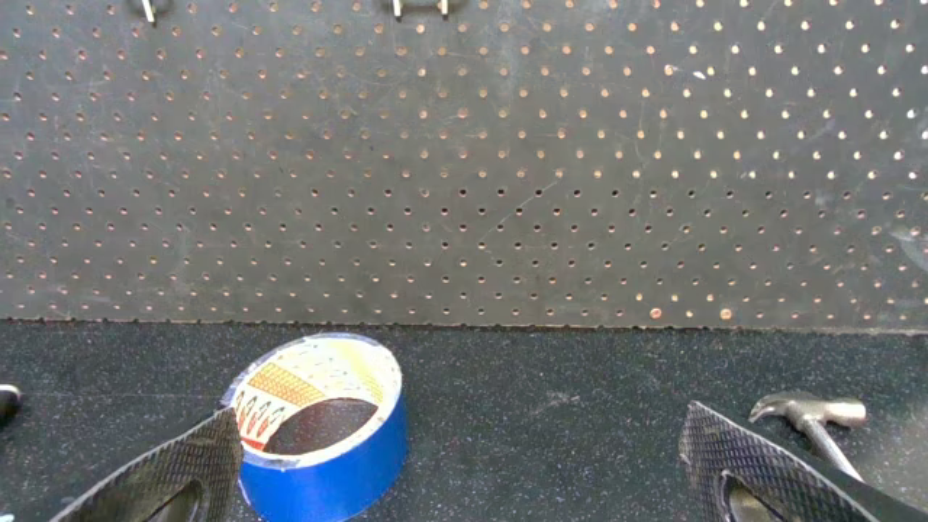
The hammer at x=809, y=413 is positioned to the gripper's right.
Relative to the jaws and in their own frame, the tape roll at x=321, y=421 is 8.8 cm to the left, 14.5 cm down and 13.3 cm forward.
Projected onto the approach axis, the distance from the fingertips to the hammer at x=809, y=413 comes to 12.8 cm.
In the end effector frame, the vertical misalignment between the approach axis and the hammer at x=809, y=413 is 12.9 cm down.
